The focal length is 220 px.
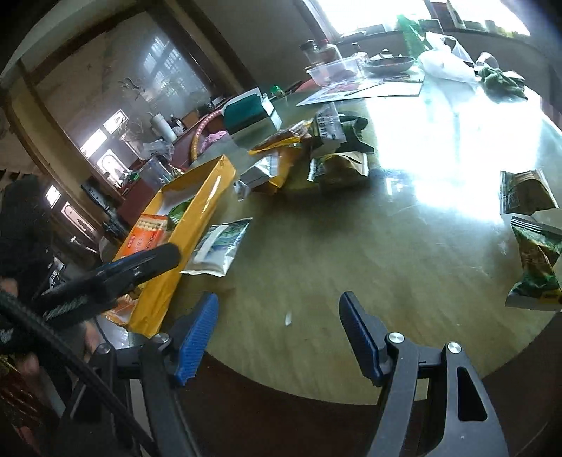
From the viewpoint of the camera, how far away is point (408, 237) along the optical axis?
170 mm

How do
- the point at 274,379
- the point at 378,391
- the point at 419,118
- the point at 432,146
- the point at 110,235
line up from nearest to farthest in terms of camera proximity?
the point at 378,391
the point at 274,379
the point at 432,146
the point at 419,118
the point at 110,235

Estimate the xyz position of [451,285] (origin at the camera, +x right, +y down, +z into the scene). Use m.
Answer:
(0.133, 0.036, 0.124)

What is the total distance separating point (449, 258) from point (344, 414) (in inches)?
5.69

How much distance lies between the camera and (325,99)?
425 millimetres

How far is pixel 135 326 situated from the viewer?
0.602ft

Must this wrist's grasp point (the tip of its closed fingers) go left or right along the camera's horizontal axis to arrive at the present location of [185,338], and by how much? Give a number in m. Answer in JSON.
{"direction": "left", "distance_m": 0.038}

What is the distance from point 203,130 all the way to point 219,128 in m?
0.14

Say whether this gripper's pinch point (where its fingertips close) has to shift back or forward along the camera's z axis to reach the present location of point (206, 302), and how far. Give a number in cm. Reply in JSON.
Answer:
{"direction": "back", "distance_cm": 2.7}

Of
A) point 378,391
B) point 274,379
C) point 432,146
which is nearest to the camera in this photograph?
point 378,391

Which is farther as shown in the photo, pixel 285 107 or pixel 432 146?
pixel 285 107

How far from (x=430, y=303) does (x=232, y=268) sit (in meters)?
0.22

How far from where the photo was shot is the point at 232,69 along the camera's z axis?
1.42 metres

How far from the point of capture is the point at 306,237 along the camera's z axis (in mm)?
234

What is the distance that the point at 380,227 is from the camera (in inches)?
7.57

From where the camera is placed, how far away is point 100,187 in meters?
1.00

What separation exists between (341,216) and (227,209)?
20.4 centimetres

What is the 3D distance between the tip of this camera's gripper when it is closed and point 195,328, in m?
0.06

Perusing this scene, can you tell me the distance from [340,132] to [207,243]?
20.2 cm

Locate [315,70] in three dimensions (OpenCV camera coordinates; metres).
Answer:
(0.115, -0.511, 0.511)

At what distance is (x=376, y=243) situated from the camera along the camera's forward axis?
0.607 feet

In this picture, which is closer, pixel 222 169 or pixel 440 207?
pixel 440 207

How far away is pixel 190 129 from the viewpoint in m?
1.28

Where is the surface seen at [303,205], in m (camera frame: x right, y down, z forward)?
(0.032, -0.041, 0.269)

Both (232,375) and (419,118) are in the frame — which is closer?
(232,375)

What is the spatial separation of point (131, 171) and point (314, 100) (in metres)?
1.33

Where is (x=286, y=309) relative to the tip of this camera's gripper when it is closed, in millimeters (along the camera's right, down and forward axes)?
(6, 29, 62)
